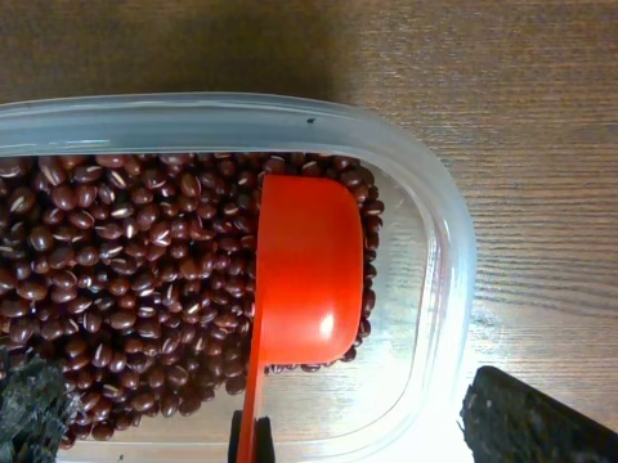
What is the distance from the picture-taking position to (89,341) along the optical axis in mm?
122

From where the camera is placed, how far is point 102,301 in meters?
0.121

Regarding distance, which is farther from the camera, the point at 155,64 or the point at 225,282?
the point at 155,64

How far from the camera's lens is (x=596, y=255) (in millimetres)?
196

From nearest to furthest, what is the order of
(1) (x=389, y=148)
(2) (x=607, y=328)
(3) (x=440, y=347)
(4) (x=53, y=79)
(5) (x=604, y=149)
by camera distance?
1. (1) (x=389, y=148)
2. (3) (x=440, y=347)
3. (4) (x=53, y=79)
4. (5) (x=604, y=149)
5. (2) (x=607, y=328)

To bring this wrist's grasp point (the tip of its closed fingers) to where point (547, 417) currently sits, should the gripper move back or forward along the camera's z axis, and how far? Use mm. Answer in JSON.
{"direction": "back", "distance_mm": 22}

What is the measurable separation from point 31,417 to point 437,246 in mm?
97

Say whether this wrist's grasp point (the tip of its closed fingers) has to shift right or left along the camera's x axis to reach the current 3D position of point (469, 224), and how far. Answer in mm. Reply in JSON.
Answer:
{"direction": "right", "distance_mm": 47}

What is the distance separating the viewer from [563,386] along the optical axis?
22.5 centimetres

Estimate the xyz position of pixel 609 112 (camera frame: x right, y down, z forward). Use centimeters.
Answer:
(11.6, -4.6, 17.1)

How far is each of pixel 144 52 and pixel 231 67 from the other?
32 millimetres

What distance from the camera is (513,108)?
16.8cm

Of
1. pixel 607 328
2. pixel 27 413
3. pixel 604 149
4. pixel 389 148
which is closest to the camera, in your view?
pixel 27 413

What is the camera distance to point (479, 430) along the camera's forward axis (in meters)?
0.094

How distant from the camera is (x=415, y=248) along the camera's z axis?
18.9cm

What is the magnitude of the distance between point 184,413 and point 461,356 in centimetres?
9.2

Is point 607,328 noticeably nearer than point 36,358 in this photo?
No

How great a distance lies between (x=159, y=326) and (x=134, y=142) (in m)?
0.062

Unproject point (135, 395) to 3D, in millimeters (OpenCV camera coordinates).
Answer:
(-57, 54, 133)

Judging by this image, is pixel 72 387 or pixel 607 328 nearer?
pixel 72 387

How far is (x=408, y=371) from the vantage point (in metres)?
0.216

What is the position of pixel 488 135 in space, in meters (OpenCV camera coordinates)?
(0.070, -0.038, 0.171)

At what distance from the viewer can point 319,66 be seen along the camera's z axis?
156 mm

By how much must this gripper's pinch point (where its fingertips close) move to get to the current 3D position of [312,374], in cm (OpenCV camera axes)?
(1.0, 3.8, 11.9)

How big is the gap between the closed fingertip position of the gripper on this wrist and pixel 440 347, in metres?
0.050

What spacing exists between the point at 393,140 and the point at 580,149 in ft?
0.396
